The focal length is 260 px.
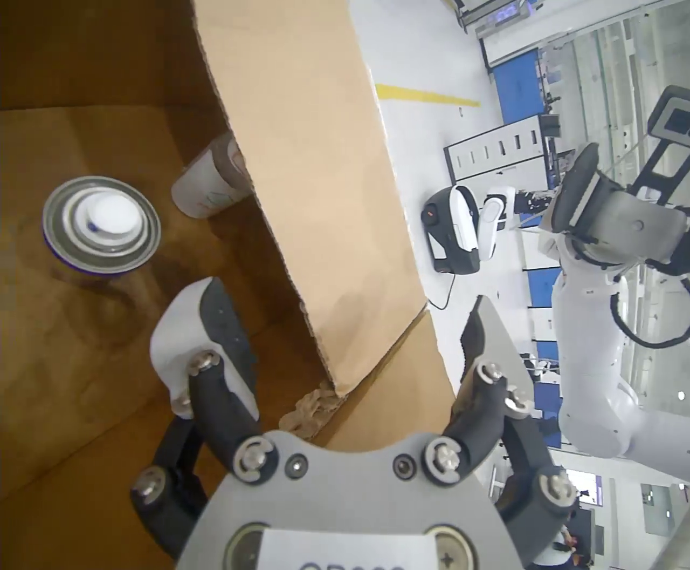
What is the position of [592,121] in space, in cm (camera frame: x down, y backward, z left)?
(-318.1, -456.4, -470.9)

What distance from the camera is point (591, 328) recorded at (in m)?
0.281

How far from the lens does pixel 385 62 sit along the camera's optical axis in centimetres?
182.8

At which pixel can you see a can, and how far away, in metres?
(101,232), 0.100 metres

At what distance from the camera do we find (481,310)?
0.343 ft

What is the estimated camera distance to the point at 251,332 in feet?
0.852

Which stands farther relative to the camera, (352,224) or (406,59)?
(406,59)

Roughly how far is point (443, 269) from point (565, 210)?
206.3cm

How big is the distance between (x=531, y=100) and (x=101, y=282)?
6.197m

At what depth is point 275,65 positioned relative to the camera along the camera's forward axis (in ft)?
0.383

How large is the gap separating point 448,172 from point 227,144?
2808 millimetres

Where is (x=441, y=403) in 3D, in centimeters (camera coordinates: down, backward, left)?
(9.6, -20.6, -7.3)

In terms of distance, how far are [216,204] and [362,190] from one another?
0.110m

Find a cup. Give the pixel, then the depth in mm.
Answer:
(207, 180), 168 mm

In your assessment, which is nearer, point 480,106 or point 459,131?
point 459,131

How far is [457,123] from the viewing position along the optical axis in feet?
9.511

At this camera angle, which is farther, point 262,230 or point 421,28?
point 421,28

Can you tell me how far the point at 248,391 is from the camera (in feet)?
0.285

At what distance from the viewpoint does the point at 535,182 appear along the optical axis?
222.0 centimetres
